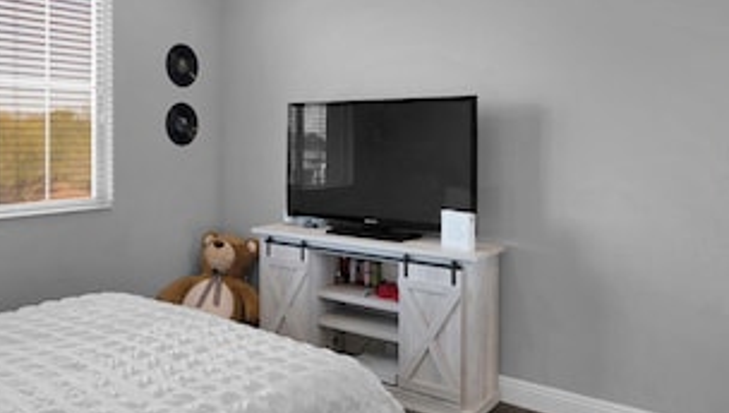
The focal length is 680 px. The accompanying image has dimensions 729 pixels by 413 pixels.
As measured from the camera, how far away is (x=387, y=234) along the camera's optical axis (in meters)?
3.94

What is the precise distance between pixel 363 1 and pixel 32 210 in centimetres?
230

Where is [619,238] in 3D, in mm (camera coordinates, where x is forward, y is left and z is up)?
(3485, -1159, -131)

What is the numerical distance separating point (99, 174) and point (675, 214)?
3.08m

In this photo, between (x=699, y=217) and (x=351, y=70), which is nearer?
(x=699, y=217)

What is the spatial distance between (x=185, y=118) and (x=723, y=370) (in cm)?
320

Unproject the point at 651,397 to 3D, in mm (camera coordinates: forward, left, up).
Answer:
(3496, -1262, -844)

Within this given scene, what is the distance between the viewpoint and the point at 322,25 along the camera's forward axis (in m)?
4.28

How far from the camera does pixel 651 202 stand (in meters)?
3.40

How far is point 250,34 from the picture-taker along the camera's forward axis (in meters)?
4.58

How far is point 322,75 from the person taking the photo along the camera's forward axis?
14.2ft

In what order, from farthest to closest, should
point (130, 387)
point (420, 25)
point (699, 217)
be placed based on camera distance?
point (420, 25)
point (699, 217)
point (130, 387)

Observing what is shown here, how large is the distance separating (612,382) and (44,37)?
3.46 meters

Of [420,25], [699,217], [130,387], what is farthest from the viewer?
[420,25]

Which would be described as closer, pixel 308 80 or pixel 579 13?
pixel 579 13

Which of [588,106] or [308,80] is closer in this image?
[588,106]

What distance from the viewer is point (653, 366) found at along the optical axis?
3.47 m

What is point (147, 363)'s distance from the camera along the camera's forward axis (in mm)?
2359

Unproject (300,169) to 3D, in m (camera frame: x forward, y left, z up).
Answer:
(4.17, 0.41, 0.23)

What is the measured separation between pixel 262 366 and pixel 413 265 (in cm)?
137

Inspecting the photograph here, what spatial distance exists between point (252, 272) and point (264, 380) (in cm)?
244

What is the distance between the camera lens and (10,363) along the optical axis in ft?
7.42

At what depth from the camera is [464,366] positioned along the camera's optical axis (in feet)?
11.6
